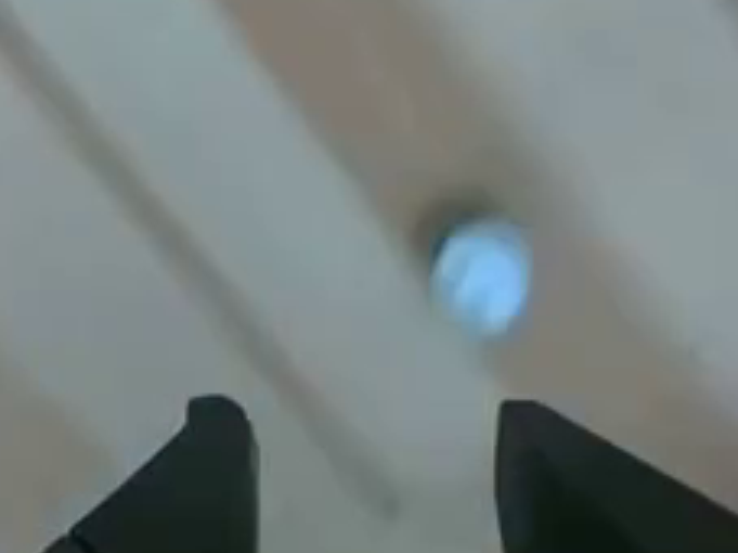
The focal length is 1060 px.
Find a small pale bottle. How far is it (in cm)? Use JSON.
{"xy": [486, 274], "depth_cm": 21.6}
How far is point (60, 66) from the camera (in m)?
0.235
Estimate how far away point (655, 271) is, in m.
0.252
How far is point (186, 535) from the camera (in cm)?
7.5
